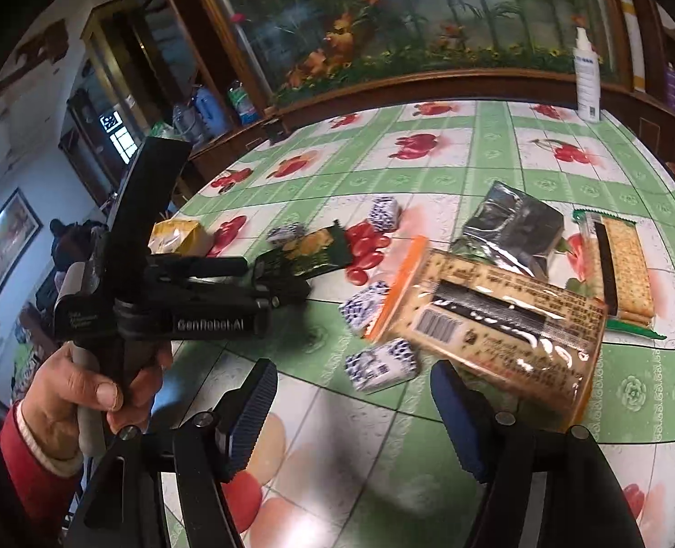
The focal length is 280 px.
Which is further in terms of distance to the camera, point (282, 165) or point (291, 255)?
point (282, 165)

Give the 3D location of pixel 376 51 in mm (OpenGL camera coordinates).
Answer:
(157, 1013, -961)

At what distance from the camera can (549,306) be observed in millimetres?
102

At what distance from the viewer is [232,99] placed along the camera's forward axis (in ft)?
4.343

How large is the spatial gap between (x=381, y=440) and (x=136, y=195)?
0.552 feet

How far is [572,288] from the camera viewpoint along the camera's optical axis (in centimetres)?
13.0

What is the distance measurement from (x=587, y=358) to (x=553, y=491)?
0.225 ft

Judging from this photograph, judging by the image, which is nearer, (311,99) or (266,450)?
(266,450)

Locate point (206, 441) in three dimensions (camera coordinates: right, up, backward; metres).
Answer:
(-0.040, -0.048, -0.065)

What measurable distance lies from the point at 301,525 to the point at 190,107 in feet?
6.532

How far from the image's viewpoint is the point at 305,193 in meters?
0.337

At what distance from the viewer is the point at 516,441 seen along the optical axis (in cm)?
5.6

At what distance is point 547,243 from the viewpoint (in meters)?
0.135

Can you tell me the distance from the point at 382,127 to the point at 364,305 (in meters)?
0.393

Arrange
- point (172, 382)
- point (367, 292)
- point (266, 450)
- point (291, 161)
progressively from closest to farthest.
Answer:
1. point (266, 450)
2. point (367, 292)
3. point (172, 382)
4. point (291, 161)

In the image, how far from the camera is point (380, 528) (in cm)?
8.7

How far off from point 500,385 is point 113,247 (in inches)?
7.49

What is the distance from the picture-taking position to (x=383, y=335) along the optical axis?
5.91 inches

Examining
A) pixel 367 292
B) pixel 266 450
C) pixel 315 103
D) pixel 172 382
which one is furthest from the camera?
pixel 315 103

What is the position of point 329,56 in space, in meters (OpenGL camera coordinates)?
(-0.054, 1.015, -1.012)

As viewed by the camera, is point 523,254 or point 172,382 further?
point 172,382

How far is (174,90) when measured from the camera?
162.3 centimetres

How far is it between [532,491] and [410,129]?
1.499 feet
